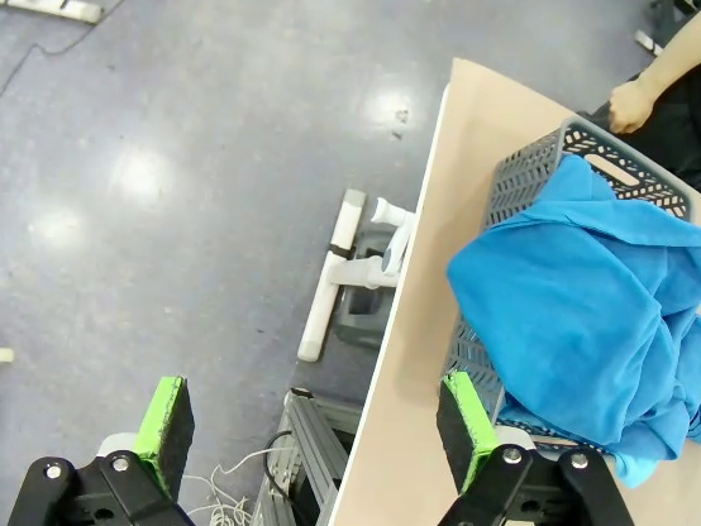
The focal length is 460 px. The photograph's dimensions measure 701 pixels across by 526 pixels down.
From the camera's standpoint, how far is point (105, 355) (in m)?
1.159

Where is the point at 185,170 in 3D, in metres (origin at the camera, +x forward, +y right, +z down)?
(1.221, -0.465, -0.261)

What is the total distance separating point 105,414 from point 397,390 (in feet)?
3.521

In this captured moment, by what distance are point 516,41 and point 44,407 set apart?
2018mm

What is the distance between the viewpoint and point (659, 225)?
294mm

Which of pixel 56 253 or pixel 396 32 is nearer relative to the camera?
pixel 56 253

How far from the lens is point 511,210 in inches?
16.55

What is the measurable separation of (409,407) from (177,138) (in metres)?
1.064

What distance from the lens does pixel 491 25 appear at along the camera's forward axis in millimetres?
1472

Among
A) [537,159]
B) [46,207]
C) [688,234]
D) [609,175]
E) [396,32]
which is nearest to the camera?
[688,234]

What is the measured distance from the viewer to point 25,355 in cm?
109.4

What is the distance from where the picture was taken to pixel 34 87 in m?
1.105

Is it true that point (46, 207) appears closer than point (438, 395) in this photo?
No

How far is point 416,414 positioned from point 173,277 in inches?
37.12

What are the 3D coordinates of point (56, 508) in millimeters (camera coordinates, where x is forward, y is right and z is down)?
(71, -60, 51)

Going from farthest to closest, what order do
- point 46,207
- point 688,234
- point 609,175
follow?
point 46,207 → point 609,175 → point 688,234

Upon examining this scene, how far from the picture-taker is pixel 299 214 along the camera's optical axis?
4.266 ft

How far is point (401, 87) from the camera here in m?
1.382

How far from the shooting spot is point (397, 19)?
1383 mm

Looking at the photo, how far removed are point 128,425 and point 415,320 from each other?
3.546ft

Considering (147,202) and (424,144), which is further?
(424,144)

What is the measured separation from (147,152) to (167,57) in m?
0.302

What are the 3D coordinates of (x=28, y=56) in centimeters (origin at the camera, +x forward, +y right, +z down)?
(109.6, -102.2, -65.2)
